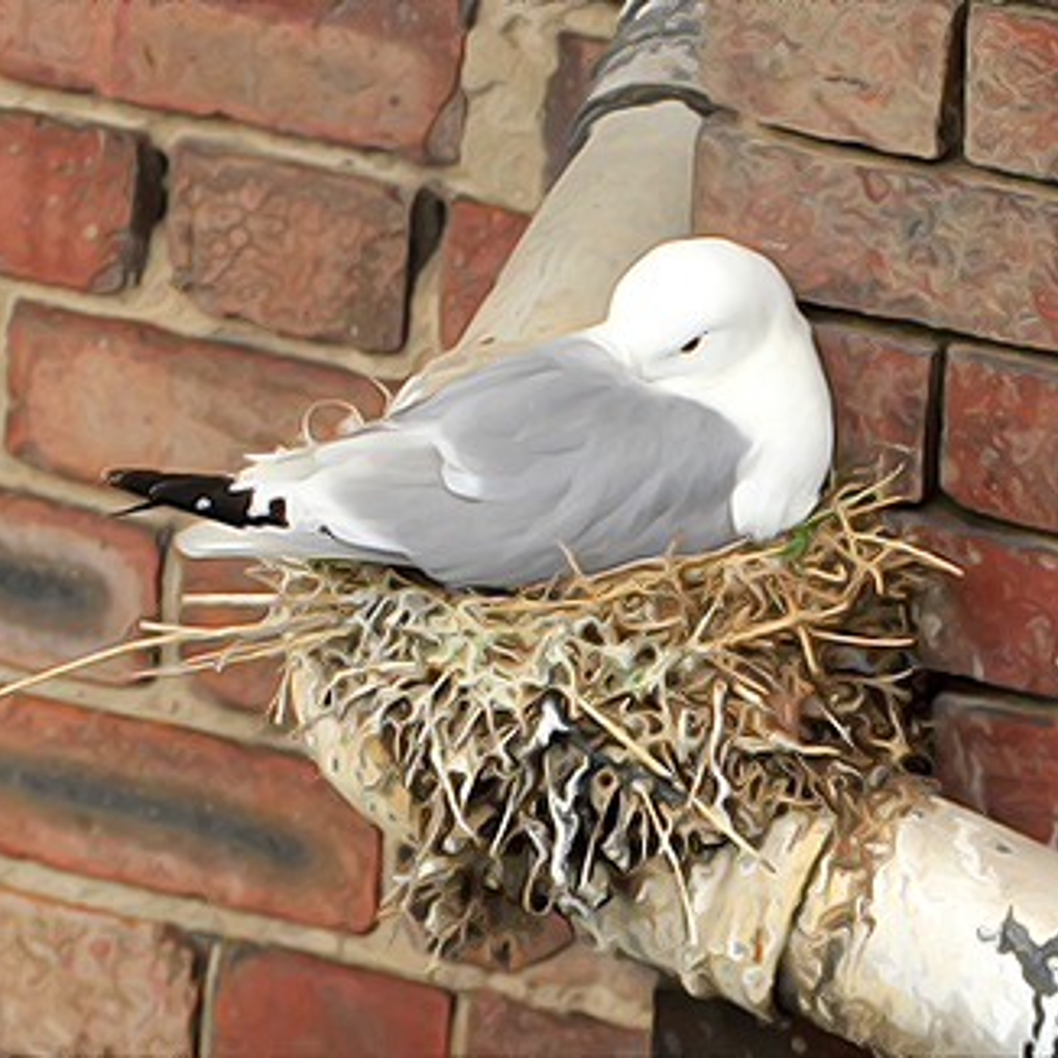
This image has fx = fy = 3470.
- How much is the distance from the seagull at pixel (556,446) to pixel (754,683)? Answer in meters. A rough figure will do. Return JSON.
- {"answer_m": 0.12}
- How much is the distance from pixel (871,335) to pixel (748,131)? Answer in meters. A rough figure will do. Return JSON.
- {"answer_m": 0.10}
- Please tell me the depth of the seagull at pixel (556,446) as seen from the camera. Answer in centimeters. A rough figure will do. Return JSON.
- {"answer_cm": 141}
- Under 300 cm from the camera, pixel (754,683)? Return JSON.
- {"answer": true}
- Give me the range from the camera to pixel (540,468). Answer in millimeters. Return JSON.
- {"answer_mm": 1403}
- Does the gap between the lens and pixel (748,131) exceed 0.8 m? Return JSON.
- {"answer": true}
